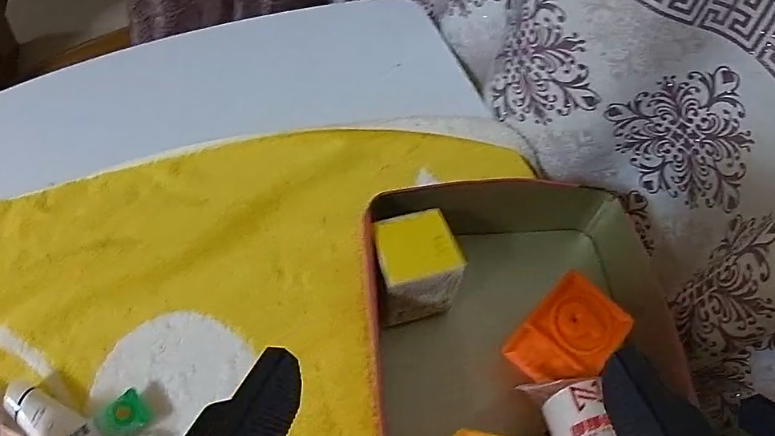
1. With the gripper camera view in mind, would the yellow box at x=418, y=253 be wider than 10 cm? Return a boolean.
false
2. For a robot that picked up the yellow towel at x=147, y=272, which way would it carry it to reach the yellow box at x=418, y=253, left or right in the frame?
right
